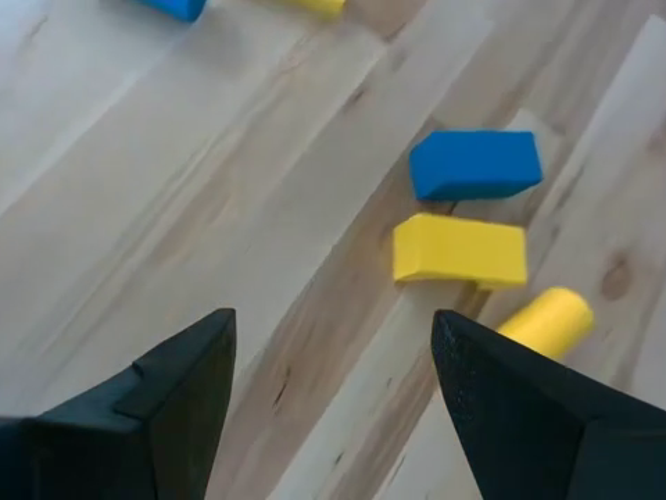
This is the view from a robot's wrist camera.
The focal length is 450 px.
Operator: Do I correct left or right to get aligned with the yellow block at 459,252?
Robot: right
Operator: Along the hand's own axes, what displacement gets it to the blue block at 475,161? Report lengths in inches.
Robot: right: 3.1 inches, then up: 0.8 inches, then forward: 5.4 inches
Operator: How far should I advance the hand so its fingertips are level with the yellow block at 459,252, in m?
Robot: approximately 0.110 meters
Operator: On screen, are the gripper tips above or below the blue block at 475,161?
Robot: below
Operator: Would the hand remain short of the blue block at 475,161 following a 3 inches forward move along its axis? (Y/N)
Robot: Y
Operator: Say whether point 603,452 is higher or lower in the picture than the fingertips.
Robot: lower
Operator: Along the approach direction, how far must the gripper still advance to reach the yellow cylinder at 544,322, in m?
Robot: approximately 0.104 meters
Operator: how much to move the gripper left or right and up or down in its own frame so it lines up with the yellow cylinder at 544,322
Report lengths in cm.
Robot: right: 11.2 centimeters, then down: 5.4 centimeters
